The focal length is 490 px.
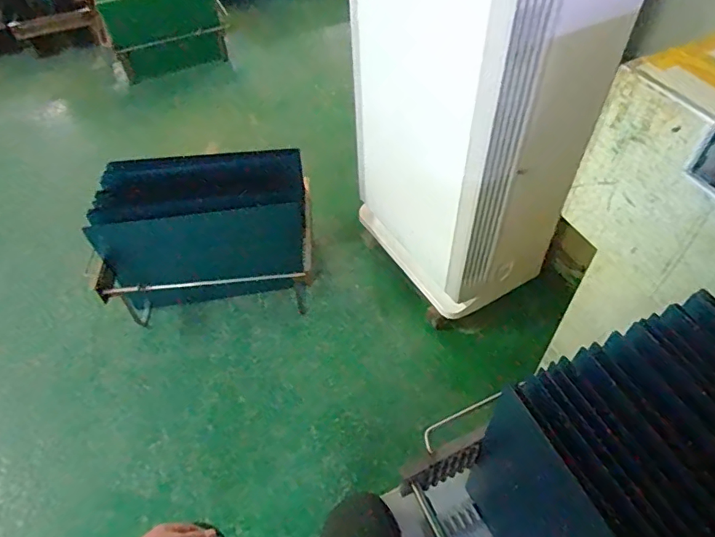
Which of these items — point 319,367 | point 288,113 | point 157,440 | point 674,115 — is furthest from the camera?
point 288,113

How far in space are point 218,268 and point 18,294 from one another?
0.80 metres

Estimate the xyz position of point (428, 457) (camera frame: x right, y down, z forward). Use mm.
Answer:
(95, 254, 662)

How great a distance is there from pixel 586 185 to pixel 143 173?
4.335 ft

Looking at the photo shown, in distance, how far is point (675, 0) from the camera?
1159 mm

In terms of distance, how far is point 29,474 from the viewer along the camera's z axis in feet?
4.51

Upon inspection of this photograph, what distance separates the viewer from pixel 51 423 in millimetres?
1479

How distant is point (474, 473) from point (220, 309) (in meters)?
1.16

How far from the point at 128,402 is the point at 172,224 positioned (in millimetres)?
567

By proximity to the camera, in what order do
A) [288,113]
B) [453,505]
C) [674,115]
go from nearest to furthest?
[674,115], [453,505], [288,113]

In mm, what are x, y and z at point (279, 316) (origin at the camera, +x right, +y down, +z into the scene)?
(-276, 170, 1735)

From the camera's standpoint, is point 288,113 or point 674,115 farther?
point 288,113

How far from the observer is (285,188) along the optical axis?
1582mm

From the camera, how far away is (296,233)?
165.1cm

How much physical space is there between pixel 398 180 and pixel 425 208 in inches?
5.33

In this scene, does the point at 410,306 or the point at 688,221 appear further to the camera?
the point at 410,306

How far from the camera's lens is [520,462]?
32.22 inches

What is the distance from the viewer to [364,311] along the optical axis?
177.6 centimetres

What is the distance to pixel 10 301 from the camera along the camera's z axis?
1.77m

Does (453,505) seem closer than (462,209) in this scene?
Yes

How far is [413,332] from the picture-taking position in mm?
1685

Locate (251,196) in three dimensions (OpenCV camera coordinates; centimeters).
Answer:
(-33.3, -22.8, 155.6)

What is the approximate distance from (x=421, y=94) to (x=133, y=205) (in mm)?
931
